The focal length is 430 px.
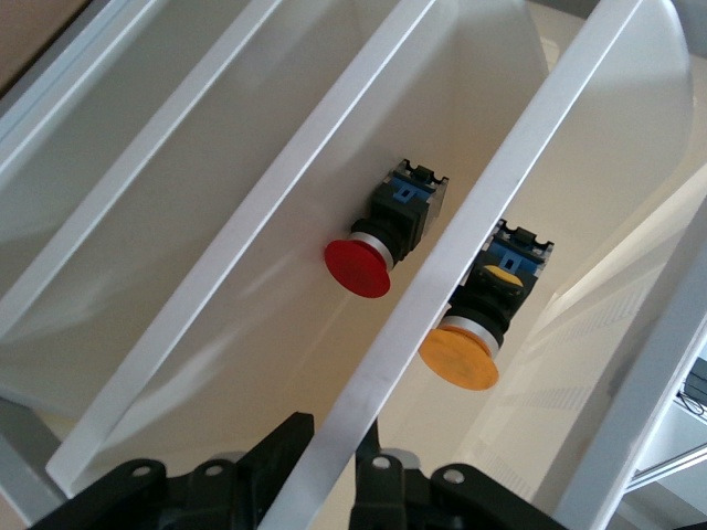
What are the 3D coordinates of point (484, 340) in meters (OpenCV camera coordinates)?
(0.055, 0.031, 0.185)

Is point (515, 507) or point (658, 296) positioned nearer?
point (515, 507)

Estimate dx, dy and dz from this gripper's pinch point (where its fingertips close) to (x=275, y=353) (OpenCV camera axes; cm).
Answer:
(-3.3, -1.7, 6.5)

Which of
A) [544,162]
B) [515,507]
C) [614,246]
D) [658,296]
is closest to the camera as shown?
[515,507]

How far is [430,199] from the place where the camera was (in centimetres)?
22.3

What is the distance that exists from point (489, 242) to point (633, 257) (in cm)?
9.5

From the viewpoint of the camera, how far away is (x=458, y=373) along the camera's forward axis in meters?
0.213

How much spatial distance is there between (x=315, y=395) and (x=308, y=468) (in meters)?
0.185

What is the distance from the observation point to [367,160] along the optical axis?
0.202 metres

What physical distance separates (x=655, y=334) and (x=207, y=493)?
132 millimetres

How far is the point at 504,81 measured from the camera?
0.717 ft

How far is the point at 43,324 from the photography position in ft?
0.572

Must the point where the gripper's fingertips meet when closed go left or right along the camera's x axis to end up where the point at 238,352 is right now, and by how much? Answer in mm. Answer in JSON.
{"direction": "left", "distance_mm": 43}

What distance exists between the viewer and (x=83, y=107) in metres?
0.208

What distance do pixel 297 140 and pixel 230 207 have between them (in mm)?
91

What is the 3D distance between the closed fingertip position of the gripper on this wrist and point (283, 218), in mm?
85

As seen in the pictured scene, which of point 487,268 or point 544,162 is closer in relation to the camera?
point 487,268

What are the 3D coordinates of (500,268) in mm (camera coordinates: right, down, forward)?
(63, 0, 186)

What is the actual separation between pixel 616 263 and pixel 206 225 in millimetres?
241

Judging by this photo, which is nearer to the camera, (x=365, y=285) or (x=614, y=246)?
(x=365, y=285)

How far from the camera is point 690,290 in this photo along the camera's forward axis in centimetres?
12.9

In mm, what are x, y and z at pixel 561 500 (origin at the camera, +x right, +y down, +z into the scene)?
(56, 63, 116)

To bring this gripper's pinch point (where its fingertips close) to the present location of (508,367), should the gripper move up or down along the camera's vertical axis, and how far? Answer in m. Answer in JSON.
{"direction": "down", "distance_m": 0.024}

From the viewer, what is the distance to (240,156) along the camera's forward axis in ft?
0.711

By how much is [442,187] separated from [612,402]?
0.139 metres

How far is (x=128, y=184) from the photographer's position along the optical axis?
0.175 m

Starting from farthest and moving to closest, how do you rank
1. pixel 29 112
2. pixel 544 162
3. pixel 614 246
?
pixel 614 246 > pixel 544 162 > pixel 29 112
